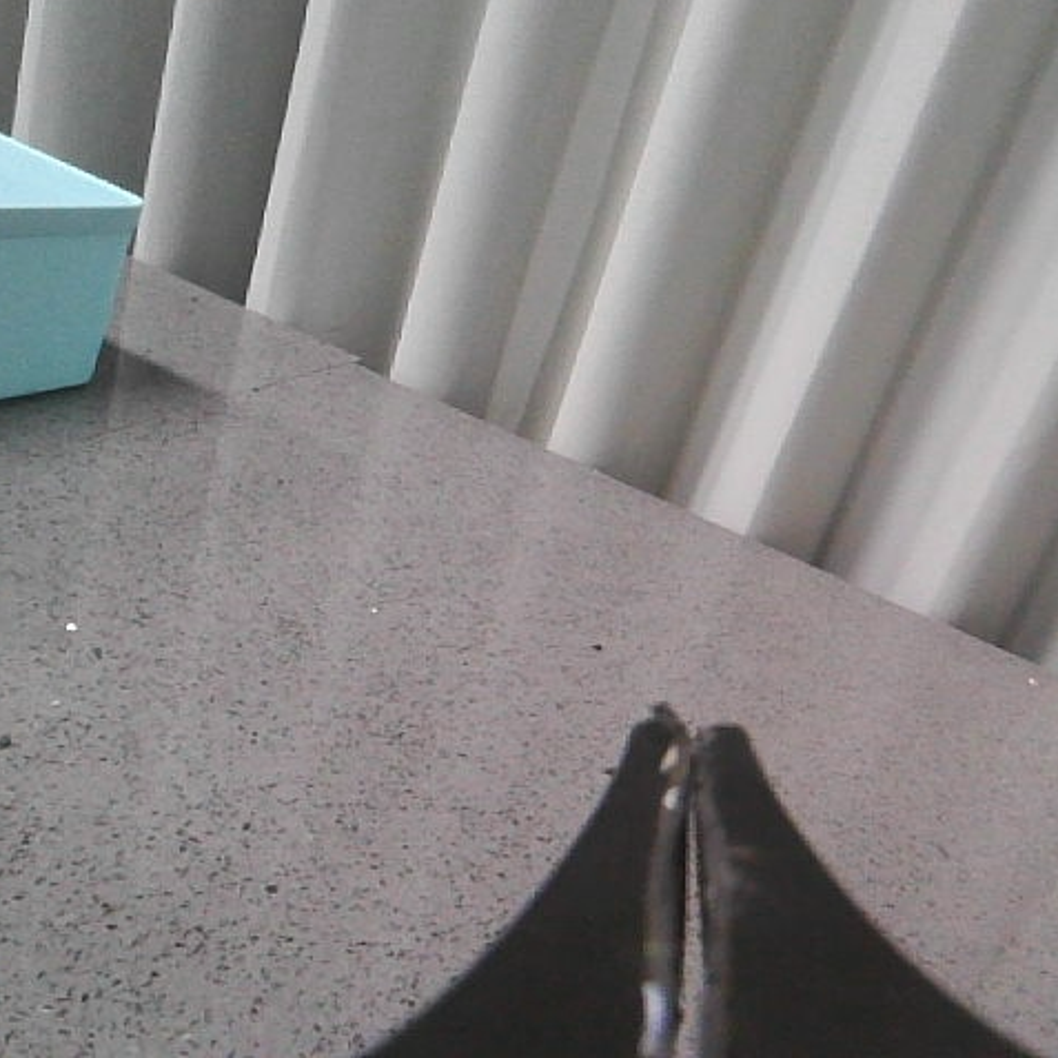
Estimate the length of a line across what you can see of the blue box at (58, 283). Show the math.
Physical size ≈ 11.9 cm
Endpoints: (58, 160), (58, 387)
Size in the image = 387 - 160 = 227 px
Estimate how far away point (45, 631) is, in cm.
39.4
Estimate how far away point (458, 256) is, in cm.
71.9
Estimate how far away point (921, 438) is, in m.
0.695
